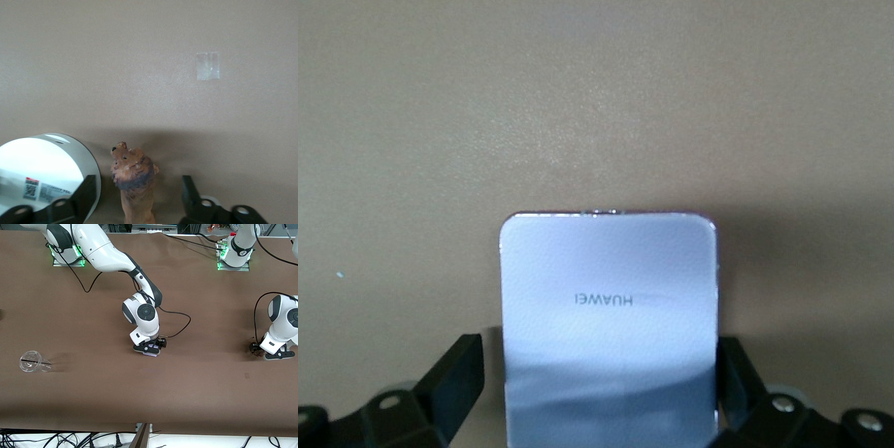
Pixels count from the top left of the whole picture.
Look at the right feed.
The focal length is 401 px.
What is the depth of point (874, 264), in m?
0.142
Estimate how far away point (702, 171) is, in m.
0.147
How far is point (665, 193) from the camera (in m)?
0.149
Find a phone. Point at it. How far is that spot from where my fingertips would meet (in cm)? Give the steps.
Where the fingertips would meet: at (604, 346), depth ≈ 16.4 cm
Phone: at (608, 329), depth ≈ 13.3 cm
Ahead = object depth - fingertip depth = 13.3 - 16.4 = -3.1 cm
Right of the fingertips ≈ 0.4 cm
Down from the fingertips ≈ -1.7 cm
Total distance = sqrt(ahead^2 + right^2 + down^2) = sqrt((-3.1)^2 + 0.4^2 + (-1.7)^2) = 3.6 cm
